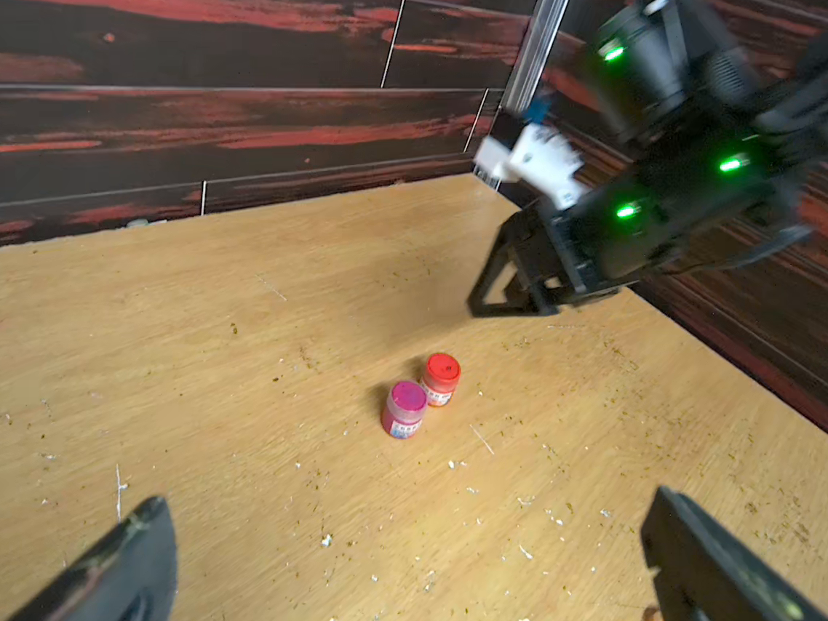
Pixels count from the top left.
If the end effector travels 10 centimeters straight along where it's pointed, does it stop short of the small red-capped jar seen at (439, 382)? Yes
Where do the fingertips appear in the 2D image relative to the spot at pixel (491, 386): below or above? Below
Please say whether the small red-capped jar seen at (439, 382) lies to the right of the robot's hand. Yes
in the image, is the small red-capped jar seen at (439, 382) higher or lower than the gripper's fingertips Higher
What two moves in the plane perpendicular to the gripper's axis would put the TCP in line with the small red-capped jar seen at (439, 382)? Right by 3.0 centimeters, down by 21.0 centimeters
